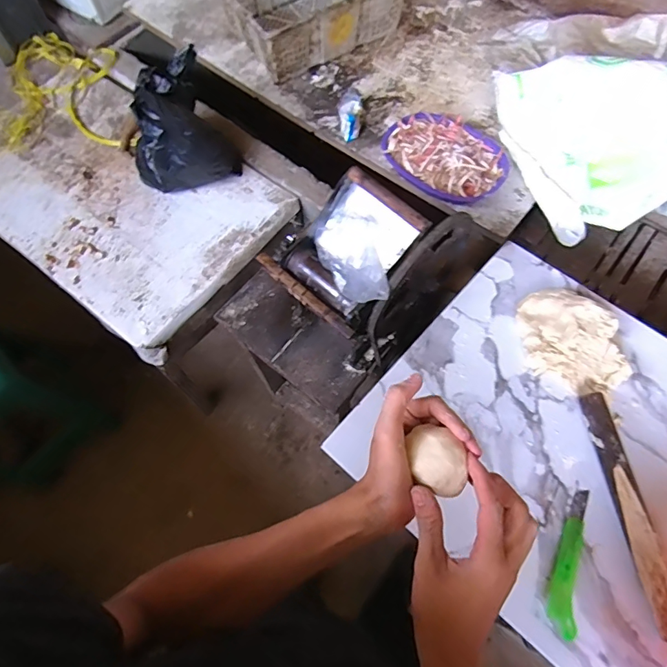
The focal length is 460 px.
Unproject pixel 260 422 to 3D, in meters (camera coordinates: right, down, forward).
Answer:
(-0.241, 0.294, 1.516)

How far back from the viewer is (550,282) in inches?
30.77

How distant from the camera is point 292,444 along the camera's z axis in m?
1.503

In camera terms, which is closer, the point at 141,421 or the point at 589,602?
the point at 589,602

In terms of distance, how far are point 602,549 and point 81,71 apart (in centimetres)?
176.4

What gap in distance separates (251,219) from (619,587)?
3.327ft

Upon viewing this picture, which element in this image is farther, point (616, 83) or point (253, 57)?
point (253, 57)

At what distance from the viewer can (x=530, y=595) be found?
59.9 centimetres

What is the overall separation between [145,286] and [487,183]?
84.0cm

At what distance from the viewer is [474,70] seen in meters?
1.296

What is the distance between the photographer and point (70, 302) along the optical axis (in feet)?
5.150

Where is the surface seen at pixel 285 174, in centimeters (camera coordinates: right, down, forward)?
(-12.6, -41.7, 119.8)

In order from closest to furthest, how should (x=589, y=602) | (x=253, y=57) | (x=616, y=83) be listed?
(x=589, y=602) < (x=616, y=83) < (x=253, y=57)

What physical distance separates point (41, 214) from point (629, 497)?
1.380m

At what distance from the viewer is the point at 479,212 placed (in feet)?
3.644

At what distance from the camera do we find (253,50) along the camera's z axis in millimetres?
1326

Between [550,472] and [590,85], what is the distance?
889 millimetres

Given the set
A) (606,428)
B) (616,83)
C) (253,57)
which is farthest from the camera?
(253,57)

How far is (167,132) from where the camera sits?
3.420 feet

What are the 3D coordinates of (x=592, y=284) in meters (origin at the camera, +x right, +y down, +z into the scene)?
(0.695, -0.132, 1.227)

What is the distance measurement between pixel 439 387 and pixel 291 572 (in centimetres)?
40.1

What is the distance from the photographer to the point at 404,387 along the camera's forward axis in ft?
1.273

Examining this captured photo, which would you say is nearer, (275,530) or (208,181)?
(275,530)
